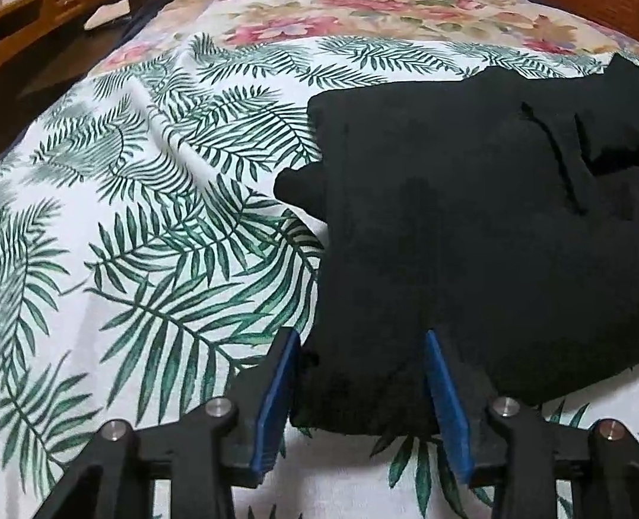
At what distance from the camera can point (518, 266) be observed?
0.137 meters

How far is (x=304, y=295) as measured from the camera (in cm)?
17.7

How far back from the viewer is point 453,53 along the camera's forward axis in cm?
46.5

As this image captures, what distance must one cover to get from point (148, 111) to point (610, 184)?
41.0cm

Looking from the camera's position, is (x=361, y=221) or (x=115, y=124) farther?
(x=115, y=124)

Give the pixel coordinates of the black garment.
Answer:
(517,229)

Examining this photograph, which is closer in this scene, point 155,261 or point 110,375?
point 110,375

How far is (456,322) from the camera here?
12.8 centimetres

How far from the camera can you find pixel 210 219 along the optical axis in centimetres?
22.8

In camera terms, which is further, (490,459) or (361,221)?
(361,221)

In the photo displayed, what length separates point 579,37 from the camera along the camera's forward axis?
572mm

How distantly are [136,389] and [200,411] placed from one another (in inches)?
3.83

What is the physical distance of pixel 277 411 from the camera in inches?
3.39

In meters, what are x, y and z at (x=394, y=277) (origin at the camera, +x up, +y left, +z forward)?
(-0.007, -0.030, 0.142)

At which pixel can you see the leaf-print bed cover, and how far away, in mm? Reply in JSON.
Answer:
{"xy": [120, 229], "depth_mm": 221}

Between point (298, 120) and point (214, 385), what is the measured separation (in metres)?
0.251

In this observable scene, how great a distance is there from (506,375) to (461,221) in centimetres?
7.4

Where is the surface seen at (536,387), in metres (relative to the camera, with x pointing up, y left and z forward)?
(-0.051, -0.082, 0.116)

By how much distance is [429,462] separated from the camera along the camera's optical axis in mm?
121
